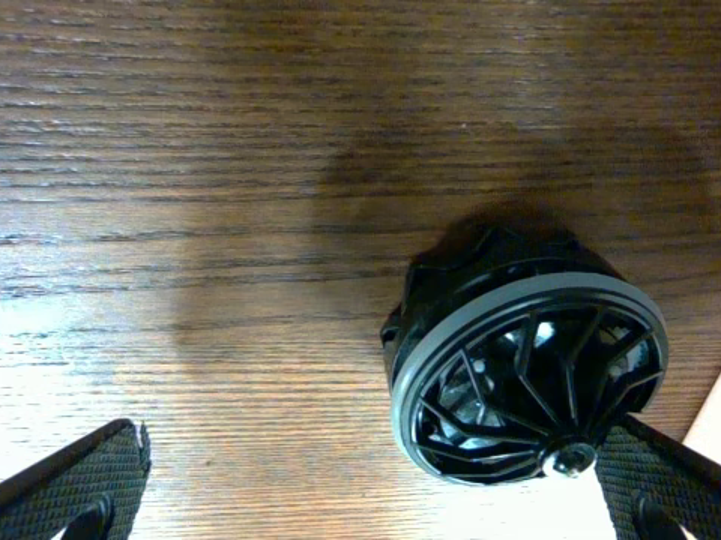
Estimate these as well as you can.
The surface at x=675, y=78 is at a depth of 8.3 cm.
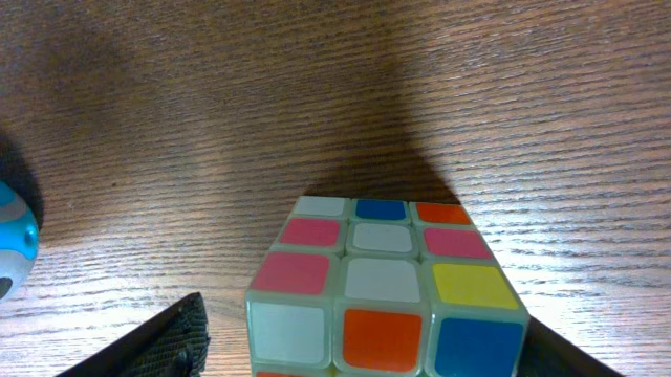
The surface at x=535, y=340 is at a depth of 6.4 cm.
